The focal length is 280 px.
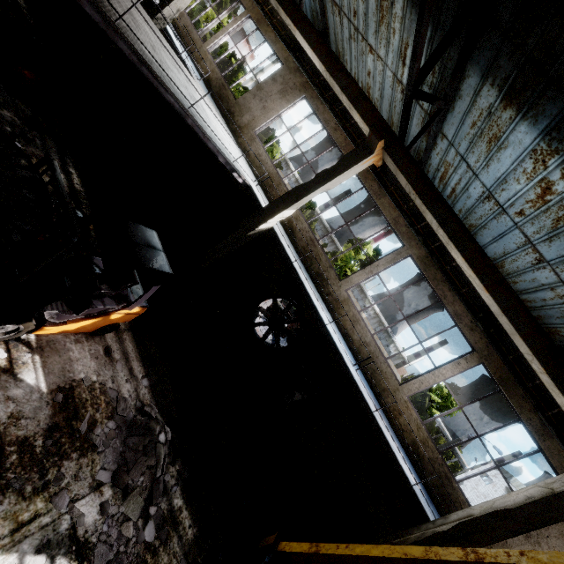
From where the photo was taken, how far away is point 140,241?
198 inches

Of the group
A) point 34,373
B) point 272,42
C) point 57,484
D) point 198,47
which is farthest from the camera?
point 198,47

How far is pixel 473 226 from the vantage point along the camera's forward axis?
906cm

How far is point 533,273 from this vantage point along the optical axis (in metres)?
7.58

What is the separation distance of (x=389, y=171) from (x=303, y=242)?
4134 millimetres

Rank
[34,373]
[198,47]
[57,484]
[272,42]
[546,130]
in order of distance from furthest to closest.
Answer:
[198,47]
[272,42]
[546,130]
[34,373]
[57,484]

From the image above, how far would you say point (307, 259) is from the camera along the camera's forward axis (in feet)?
36.2

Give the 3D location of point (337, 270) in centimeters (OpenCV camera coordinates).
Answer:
(546, -108, 2753)

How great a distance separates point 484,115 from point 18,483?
10618 mm

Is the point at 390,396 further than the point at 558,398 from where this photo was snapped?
Yes

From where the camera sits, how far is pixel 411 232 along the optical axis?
1009 centimetres

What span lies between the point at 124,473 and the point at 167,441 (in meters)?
1.11

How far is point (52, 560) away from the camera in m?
3.72

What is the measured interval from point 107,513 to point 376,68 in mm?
13319

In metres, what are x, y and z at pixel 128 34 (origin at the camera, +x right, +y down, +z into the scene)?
(-2.56, -4.11, 4.69)

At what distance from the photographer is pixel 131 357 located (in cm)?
660

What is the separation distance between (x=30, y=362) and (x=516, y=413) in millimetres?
12240

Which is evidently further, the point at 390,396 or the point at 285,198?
the point at 390,396

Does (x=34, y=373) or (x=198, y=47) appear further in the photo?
(x=198, y=47)

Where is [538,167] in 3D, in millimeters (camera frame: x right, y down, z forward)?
(5217, -2317, 5727)

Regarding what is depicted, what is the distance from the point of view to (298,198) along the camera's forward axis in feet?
26.9

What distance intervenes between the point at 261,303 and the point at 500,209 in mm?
8140

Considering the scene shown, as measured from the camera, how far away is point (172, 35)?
1192 cm
